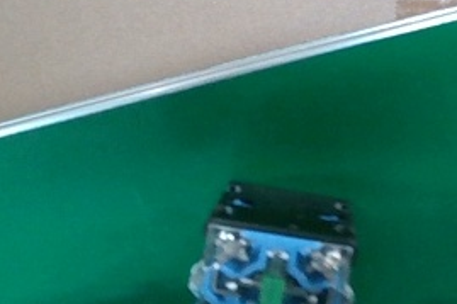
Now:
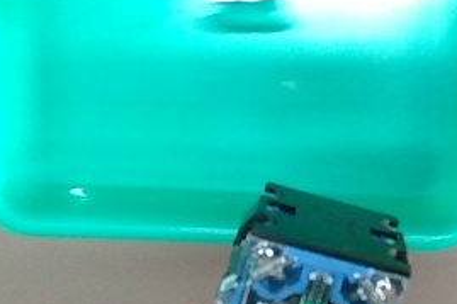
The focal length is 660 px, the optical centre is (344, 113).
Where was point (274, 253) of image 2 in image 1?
moved
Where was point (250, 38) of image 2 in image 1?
out of view
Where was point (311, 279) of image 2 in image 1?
moved
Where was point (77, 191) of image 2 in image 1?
out of view
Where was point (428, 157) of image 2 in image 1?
out of view
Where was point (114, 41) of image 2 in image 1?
out of view
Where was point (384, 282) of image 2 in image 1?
moved
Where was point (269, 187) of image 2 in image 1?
moved
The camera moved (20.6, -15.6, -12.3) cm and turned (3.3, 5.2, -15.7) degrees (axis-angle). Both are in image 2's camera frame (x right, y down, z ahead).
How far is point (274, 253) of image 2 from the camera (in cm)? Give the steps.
Same point in image 1: it moved, so can't triangulate
Depth ≈ 13.7 cm
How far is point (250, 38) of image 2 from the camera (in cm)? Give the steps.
Same point in image 1: out of view, so can't triangulate
Depth ≈ 32.5 cm
